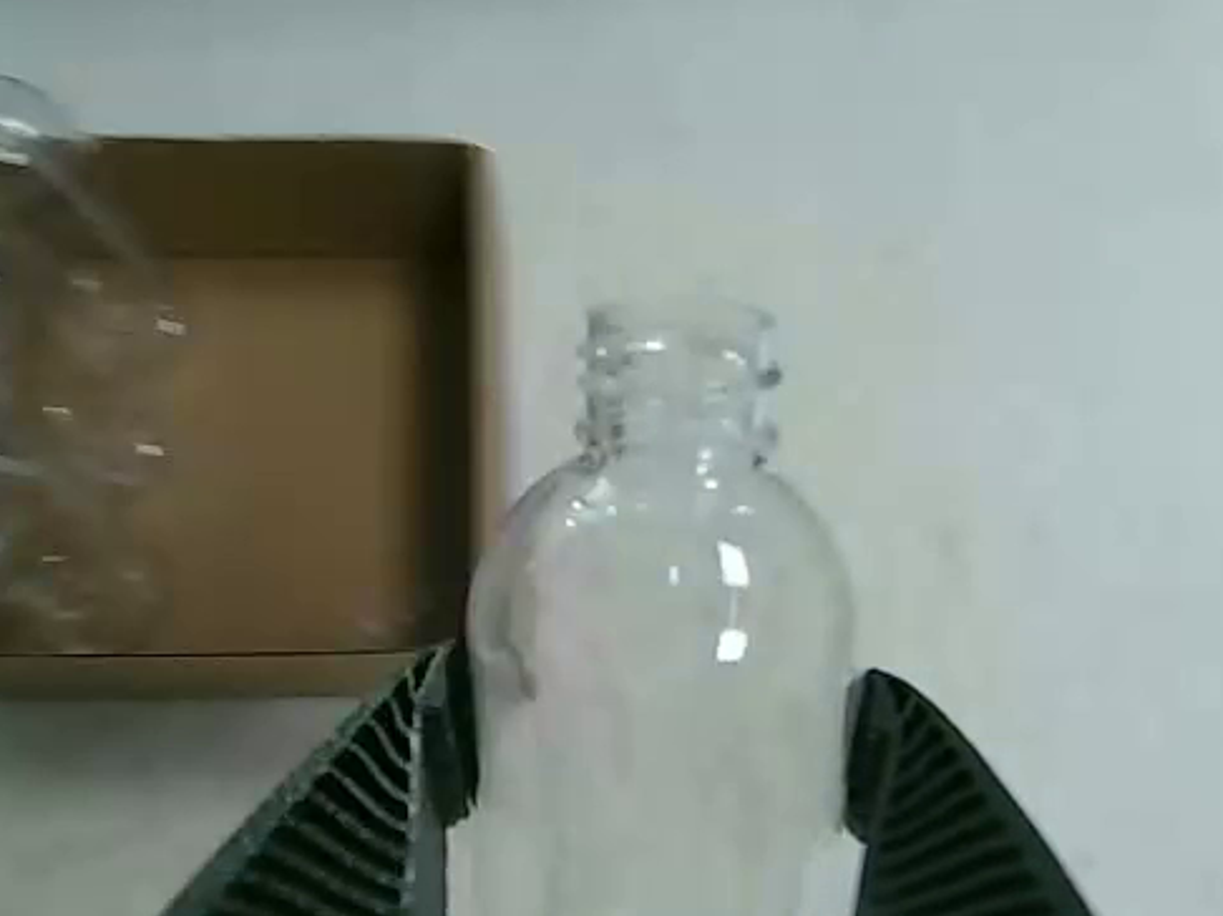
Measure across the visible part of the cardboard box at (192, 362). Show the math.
Physical size ~ 16.8 cm
Edge pixels: (192, 142), (192, 693)
Size in the image = 693 - 142 = 551 px
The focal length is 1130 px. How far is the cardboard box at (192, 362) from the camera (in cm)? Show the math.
Depth = focal length * physical size / size in the image = 1130 * 16.8 / 551 = 34.5 cm
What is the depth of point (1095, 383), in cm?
39.3
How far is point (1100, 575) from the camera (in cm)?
36.5
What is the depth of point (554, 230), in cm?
40.5
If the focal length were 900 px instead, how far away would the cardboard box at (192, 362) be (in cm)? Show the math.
Depth = focal length * physical size / size in the image = 900 * 16.8 / 551 = 27.4 cm
